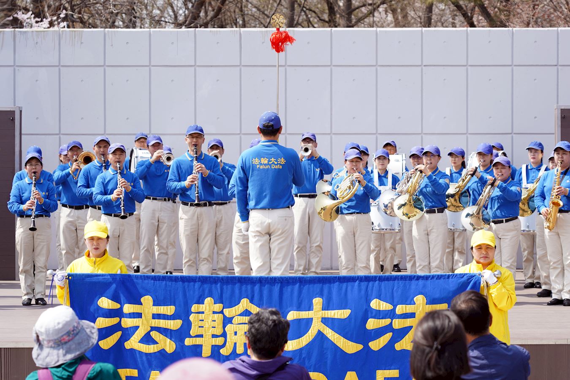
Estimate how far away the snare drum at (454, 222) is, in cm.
1906.2
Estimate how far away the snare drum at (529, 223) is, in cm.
1887.5
